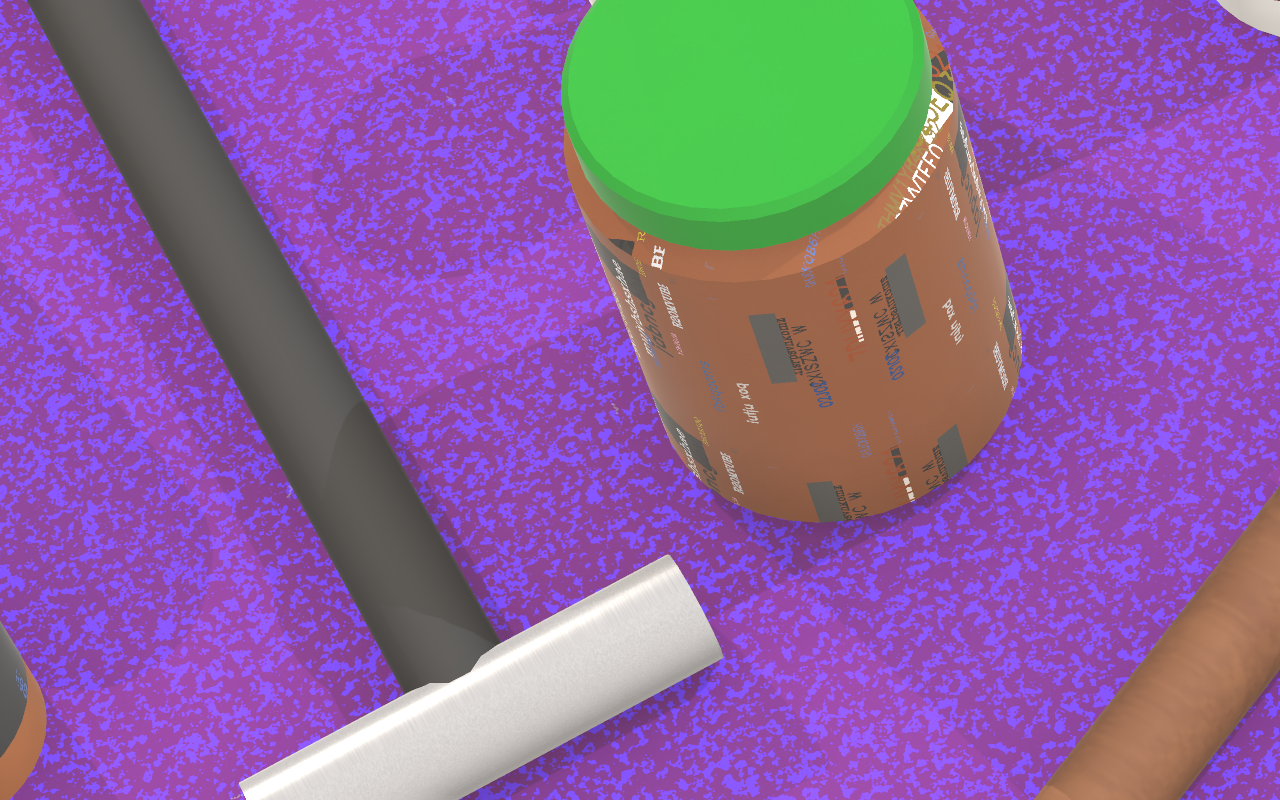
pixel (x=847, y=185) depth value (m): 1.14
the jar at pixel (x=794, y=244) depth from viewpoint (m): 1.15
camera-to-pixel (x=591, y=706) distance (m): 1.21
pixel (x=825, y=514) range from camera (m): 1.23
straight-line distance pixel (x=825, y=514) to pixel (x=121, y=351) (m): 0.19
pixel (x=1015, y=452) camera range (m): 1.24
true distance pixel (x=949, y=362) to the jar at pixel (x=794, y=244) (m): 0.07
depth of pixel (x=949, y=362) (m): 1.20
